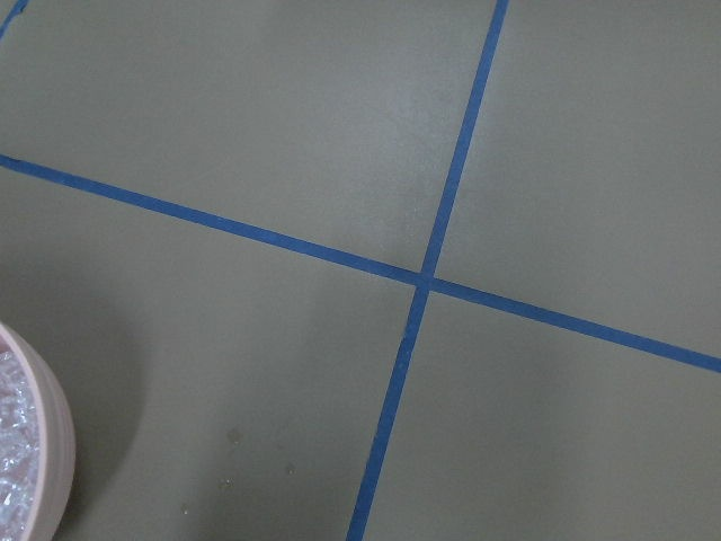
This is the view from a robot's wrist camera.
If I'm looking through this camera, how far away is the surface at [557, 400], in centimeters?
36.0 cm
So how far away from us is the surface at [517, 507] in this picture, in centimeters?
34.0 cm
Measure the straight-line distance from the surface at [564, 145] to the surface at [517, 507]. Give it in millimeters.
274 mm
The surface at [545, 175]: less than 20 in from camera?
Yes
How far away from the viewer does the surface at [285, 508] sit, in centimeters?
33.7 cm
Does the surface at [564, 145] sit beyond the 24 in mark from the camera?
No
